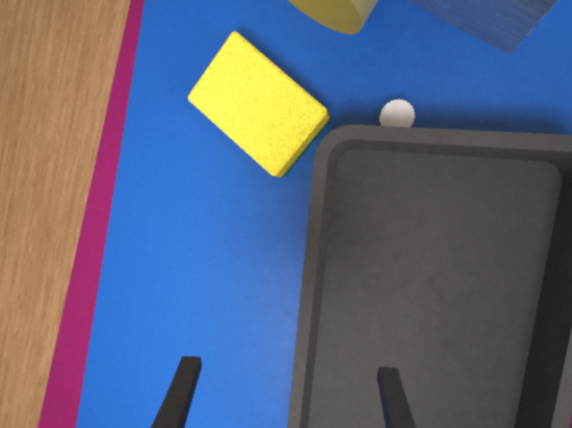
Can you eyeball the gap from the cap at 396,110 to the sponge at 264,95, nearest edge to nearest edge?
3.3 centimeters
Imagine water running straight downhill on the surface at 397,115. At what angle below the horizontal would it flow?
0°
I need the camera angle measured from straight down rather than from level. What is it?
15°
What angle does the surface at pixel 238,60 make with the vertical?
90°
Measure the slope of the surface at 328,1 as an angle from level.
90°
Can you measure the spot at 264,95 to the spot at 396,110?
8.7 centimeters
